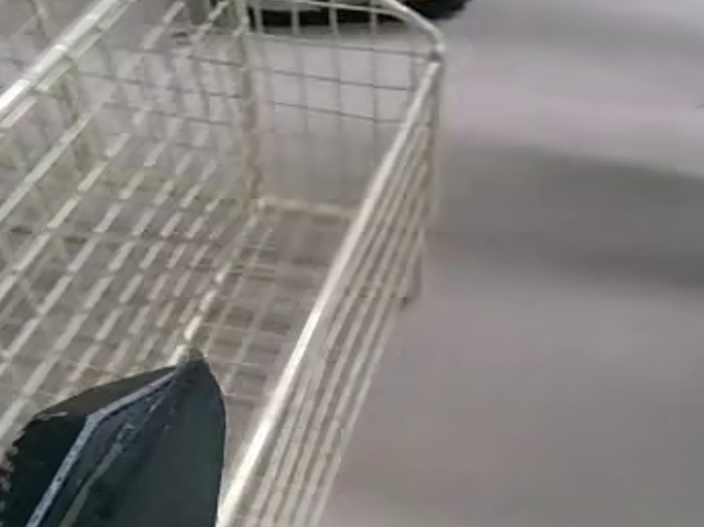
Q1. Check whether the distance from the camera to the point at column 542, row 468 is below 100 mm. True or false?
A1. False.

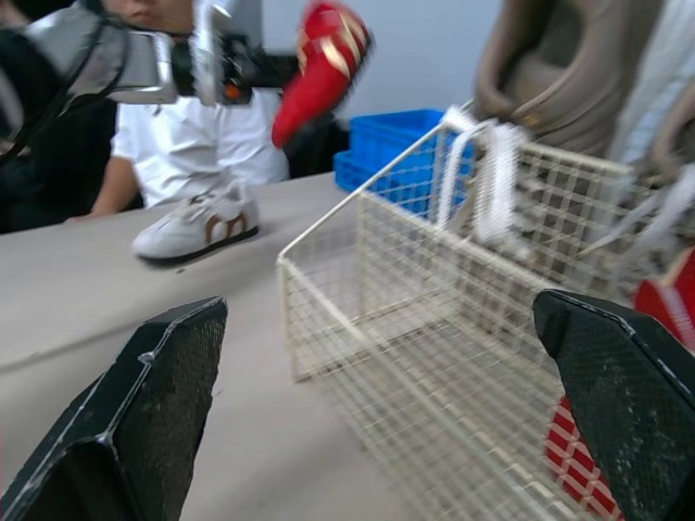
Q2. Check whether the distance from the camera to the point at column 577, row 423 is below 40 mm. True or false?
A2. False.

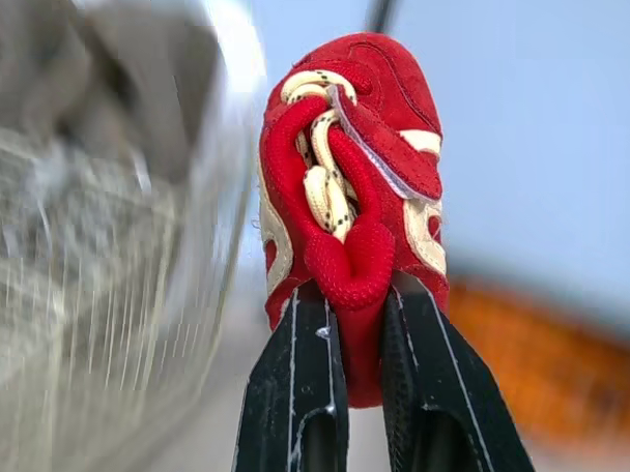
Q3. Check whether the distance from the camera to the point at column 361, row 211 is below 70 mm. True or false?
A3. False.

